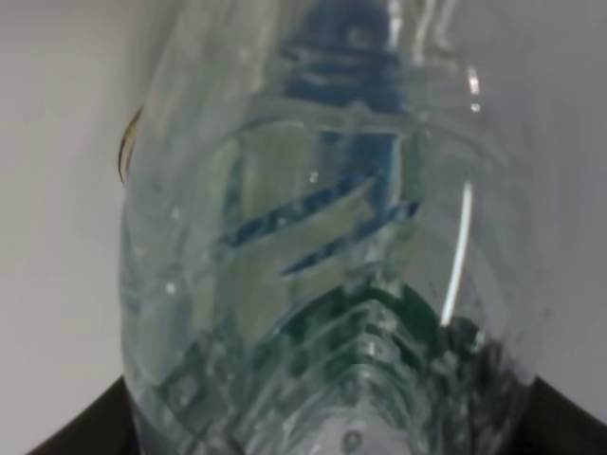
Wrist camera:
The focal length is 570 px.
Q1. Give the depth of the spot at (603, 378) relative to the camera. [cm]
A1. 35.7

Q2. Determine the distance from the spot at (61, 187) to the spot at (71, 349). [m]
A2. 0.095

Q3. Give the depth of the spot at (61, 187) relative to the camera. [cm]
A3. 22.8

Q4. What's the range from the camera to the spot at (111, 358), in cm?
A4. 31.4

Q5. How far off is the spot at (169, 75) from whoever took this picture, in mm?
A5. 247

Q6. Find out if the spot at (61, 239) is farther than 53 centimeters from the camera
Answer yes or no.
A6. no

